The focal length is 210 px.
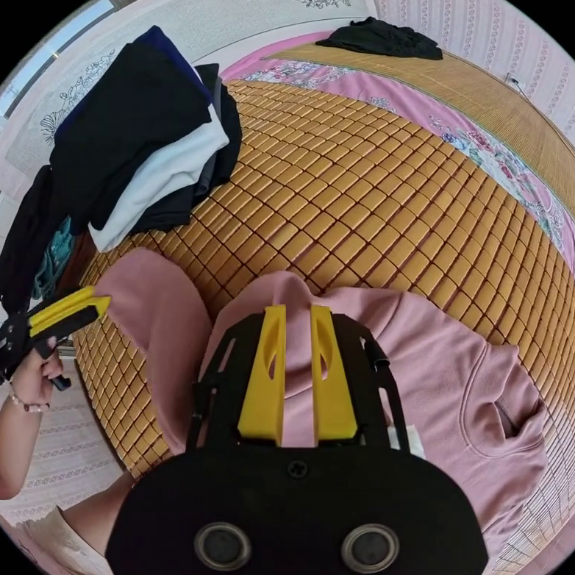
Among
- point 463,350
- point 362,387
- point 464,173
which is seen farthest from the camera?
point 464,173

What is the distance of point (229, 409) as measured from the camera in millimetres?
61

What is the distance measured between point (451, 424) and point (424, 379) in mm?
73

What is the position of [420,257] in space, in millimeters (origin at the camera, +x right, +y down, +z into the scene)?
(152, -37, 204)

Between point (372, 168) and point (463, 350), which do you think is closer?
point (463, 350)

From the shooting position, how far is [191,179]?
9.61 inches

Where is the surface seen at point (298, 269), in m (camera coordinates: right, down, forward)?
(0.013, -0.020, 0.231)

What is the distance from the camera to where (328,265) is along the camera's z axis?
0.734 ft

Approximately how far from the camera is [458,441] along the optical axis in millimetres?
144

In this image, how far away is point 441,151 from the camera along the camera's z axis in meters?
0.239

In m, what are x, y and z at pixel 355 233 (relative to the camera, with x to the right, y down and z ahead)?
(0.078, -0.064, 0.228)

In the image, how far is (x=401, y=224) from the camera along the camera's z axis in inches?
8.61

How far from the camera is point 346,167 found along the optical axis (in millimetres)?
257

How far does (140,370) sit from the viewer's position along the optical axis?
247 mm

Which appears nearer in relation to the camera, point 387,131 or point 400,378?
point 400,378

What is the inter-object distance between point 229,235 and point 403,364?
0.256 metres

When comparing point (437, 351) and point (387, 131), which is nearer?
point (437, 351)

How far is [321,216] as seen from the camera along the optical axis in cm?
24.2

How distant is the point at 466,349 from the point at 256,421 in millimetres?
227

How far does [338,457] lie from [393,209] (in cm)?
26.2

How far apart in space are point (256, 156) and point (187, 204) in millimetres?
135

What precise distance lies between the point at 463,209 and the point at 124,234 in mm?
514

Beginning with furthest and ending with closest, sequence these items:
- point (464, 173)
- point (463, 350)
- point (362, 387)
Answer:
point (464, 173) → point (463, 350) → point (362, 387)
